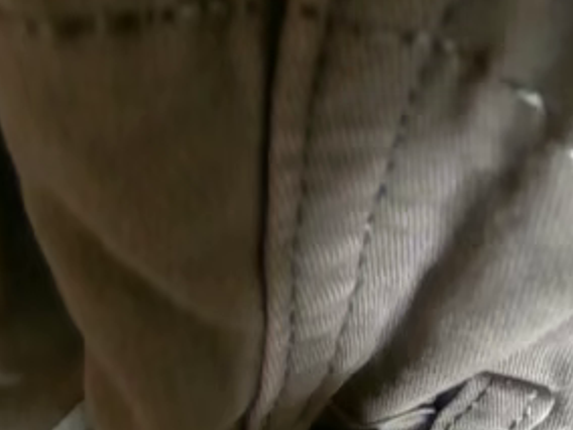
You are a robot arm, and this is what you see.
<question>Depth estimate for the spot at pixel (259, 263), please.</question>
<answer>~7.1 cm</answer>
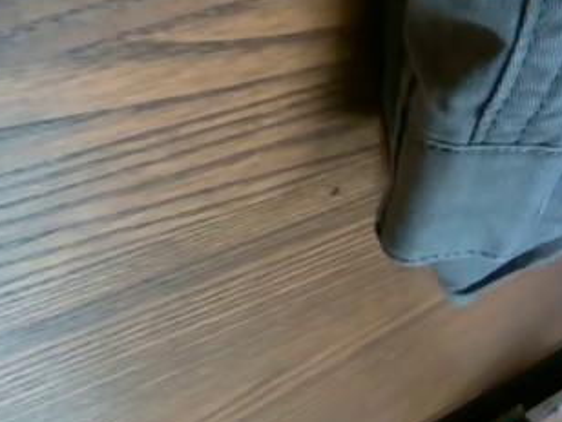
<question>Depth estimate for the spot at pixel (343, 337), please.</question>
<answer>~27.2 cm</answer>
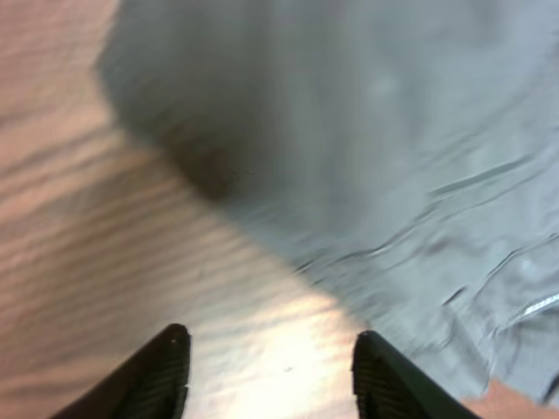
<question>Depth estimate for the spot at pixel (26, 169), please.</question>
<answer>~15.9 cm</answer>
